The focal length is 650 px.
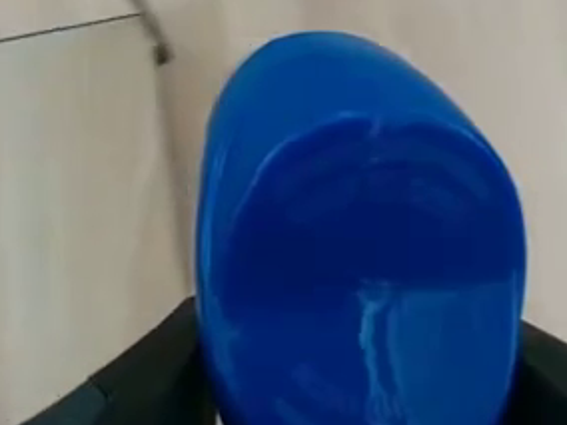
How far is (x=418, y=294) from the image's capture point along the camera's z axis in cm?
7.6

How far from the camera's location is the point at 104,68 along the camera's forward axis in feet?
1.07

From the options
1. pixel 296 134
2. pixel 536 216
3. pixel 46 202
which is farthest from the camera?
pixel 536 216

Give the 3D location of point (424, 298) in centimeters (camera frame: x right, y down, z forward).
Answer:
(1.7, 1.0, 7.6)

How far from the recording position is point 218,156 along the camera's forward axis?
0.271 feet

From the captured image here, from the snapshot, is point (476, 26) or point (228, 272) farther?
point (476, 26)

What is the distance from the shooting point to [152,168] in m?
0.31

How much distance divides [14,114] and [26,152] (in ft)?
0.07

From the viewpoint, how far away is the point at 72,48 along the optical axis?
0.33 meters

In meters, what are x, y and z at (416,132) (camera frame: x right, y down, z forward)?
(0.015, -0.009, 0.073)

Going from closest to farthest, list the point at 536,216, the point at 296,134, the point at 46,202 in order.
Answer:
the point at 296,134 < the point at 46,202 < the point at 536,216

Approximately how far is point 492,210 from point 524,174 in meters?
0.29

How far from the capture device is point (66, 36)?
33.0 cm

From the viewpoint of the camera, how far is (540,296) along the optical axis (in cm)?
33.7

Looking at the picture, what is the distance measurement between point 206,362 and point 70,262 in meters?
0.25

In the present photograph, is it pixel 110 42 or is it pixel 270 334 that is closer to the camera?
pixel 270 334

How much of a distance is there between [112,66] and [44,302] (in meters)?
0.12

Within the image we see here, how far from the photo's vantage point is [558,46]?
1.177 ft

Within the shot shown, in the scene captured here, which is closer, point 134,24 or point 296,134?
point 296,134

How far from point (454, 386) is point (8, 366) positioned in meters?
0.28

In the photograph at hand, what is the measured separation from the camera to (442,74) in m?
0.36

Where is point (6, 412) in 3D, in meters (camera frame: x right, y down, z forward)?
(-0.129, 0.093, 0.297)

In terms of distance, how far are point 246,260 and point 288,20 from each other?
12.60 inches
